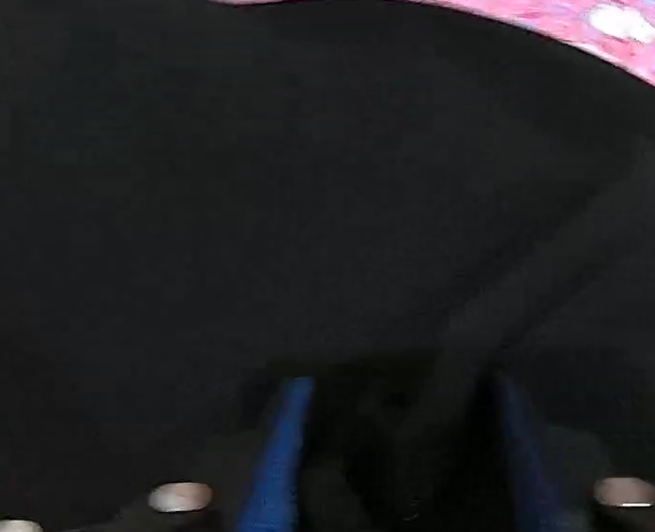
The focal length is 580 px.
1. is the spot at (233, 399) behind the point at (309, 188) depth-wise
No.
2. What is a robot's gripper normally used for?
It is used to grasp, hold and move objects.
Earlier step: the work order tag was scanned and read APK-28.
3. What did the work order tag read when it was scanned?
APK-28
4. Looking at this photo, what's the depth of the spot at (32, 244) (meters)? No need to be exact. Just the number.
0.17
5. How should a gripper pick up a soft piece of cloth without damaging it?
Pinch a fold or edge gently and lift slowly so the cloth doesn't snag or stretch.
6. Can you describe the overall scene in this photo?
Most of the view is filled by dark, nearly black material that looks like fabric, with a soft crease on the right side. A strip of pink patterned surface shows at the top right. Along the bottom are blurry blue parts and a few shiny, pale metallic spots, probably belonging to the gripper.
